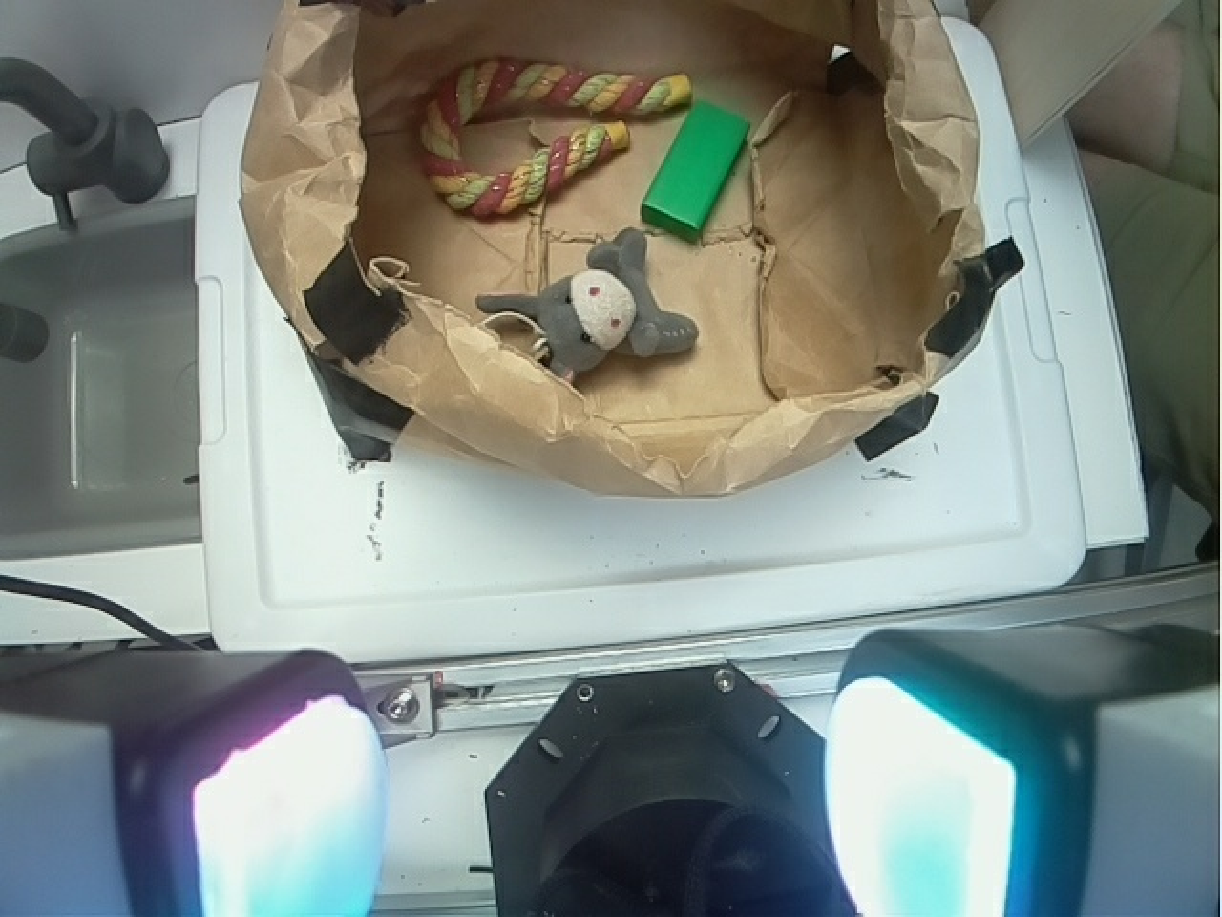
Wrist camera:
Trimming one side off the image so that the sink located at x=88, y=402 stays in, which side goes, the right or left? right
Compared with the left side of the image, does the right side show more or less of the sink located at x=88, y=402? less
